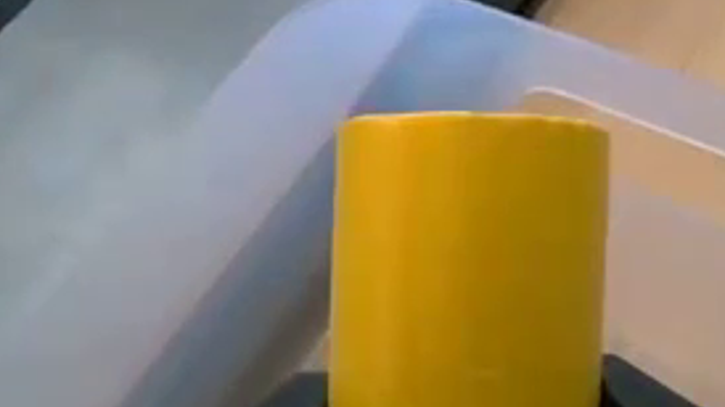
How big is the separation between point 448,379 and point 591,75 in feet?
0.30

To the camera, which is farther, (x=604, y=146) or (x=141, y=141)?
(x=141, y=141)

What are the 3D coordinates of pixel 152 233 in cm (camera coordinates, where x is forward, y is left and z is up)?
(16.7, 4.1, -0.6)

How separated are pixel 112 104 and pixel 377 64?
54.29 inches

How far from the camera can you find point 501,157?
0.08m

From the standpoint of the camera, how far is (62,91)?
4.936ft

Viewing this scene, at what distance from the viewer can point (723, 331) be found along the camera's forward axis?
200mm

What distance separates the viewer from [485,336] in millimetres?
83

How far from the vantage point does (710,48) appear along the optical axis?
247 mm

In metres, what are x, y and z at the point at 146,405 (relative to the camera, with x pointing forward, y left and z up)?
(0.182, 0.047, -0.044)

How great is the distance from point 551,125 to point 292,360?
0.14 m

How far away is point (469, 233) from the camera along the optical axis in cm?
8.3

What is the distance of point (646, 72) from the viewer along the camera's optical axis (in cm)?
24.4

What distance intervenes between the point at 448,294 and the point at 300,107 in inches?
3.76

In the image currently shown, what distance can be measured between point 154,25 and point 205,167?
4.830ft

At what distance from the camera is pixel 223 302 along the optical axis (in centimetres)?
19.1

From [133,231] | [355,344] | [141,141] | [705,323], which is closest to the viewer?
[355,344]

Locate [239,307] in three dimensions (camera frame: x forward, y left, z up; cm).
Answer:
(19.5, 2.8, -2.4)

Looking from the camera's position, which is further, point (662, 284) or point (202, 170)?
point (662, 284)

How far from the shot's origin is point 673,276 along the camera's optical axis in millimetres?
210

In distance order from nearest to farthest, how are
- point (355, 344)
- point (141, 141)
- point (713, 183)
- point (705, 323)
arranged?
point (355, 344) < point (705, 323) < point (713, 183) < point (141, 141)

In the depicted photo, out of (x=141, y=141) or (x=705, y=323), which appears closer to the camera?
(x=705, y=323)
